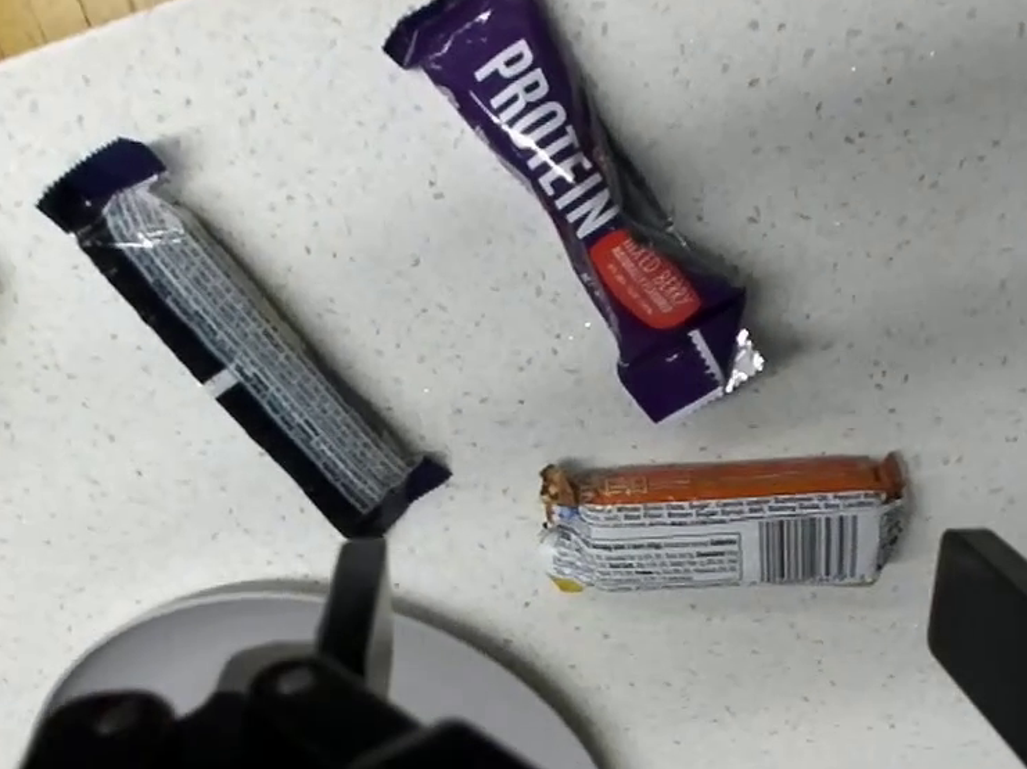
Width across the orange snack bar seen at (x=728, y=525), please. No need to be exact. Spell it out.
four centimetres
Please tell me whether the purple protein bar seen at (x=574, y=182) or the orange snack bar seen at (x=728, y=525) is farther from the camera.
the orange snack bar
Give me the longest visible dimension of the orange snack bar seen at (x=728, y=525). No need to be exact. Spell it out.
twelve centimetres
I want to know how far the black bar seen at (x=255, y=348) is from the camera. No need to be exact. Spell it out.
thirty-four centimetres
